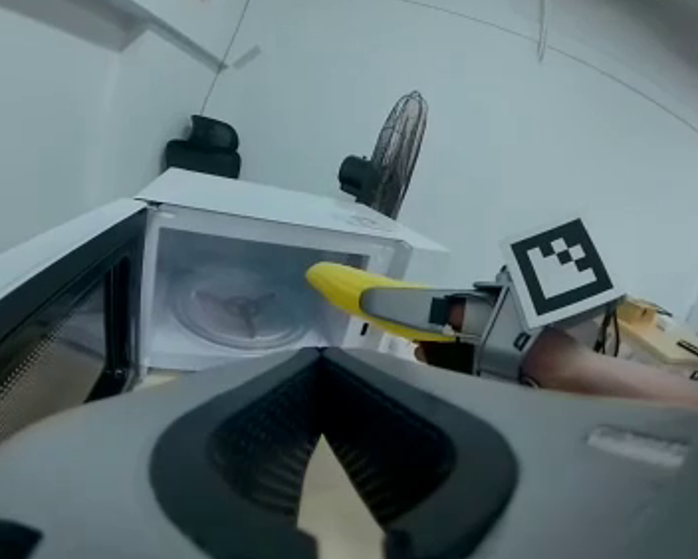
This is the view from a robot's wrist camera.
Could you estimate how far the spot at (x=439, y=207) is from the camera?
The camera is 1.65 metres from the spot at (x=439, y=207).
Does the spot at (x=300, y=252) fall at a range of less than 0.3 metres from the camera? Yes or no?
no
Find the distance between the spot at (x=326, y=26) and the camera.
Approximately 1.29 metres.
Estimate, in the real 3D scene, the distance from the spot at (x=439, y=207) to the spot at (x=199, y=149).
Looks like 1.33 metres.
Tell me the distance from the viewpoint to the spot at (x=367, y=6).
I'd estimate 1.24 metres.
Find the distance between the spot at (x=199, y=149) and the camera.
Estimated at 1.25 metres.
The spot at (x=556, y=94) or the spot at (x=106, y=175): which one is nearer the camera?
It looks like the spot at (x=106, y=175) is nearer.
